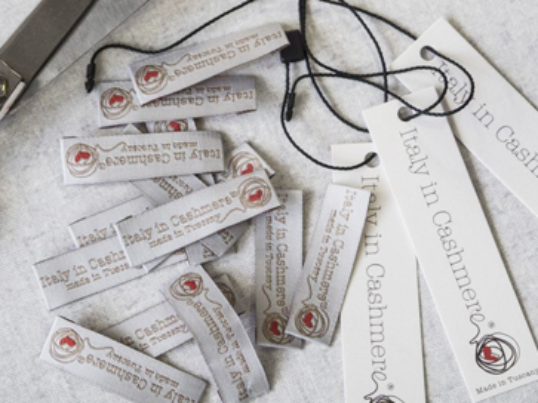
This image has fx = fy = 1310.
How much does the white hang tag located at [454, 248] measure along its longest side? Measure in inches. Use a full sentence.
End to end, the white hang tag located at [454, 248] spans about 4.0 in.
What gripper opening do I need for the white hang tag located at [454, 248]? Measure in inches. Use a full sentence.
The physical width of the white hang tag located at [454, 248] comes out to 1.0 in.
So how far away from us is the scissors blade located at [54, 20] in this picture? Measure in inches. Use a full sentence.
Looking through the camera, the scissors blade located at [54, 20] is about 16.3 in away.
